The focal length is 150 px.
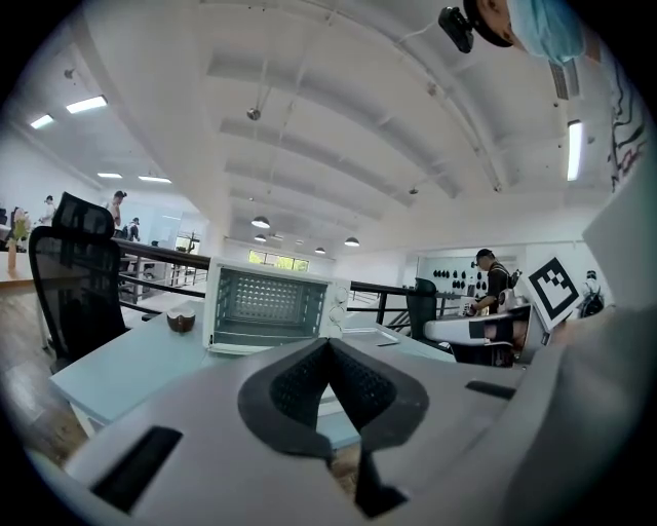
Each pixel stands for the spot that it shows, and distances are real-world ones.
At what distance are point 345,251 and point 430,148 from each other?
167.70 inches

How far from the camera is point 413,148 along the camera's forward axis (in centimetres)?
241.9

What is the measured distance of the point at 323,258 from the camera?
5936 mm

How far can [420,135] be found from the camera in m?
2.068

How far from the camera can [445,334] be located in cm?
14.2

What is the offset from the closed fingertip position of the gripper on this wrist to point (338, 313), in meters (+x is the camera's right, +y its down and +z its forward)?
(0.029, 0.107, 0.374)

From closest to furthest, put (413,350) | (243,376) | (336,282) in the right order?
(243,376), (336,282), (413,350)

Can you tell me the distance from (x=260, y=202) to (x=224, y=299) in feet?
16.572

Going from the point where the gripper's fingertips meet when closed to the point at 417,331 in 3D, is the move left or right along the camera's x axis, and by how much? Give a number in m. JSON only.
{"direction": "right", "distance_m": 0.828}

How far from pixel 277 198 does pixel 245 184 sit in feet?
3.516

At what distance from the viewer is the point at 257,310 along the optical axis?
61.2cm

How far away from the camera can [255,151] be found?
2922mm

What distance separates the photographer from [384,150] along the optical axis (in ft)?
8.719

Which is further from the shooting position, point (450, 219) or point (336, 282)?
point (450, 219)

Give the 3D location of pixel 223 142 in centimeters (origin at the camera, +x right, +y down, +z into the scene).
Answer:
(-228.9, -269.8, 253.5)

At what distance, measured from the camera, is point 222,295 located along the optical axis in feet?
1.331

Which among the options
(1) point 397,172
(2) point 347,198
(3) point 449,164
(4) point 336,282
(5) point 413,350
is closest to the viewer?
(4) point 336,282

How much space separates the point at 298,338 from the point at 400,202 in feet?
15.617

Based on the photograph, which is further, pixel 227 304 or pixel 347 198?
pixel 347 198

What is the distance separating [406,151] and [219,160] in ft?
14.065

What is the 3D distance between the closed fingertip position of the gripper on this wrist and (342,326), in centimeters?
42.2

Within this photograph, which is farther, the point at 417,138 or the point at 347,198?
the point at 347,198

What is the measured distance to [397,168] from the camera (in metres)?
3.082

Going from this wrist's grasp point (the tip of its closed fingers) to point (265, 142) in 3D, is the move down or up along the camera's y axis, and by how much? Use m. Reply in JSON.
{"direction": "up", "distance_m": 2.578}

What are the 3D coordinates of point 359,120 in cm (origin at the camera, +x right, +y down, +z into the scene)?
(54.4, -235.9, 199.2)

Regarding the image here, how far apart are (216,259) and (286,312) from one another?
411mm

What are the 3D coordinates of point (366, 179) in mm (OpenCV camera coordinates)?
(1020, -2147, 3591)
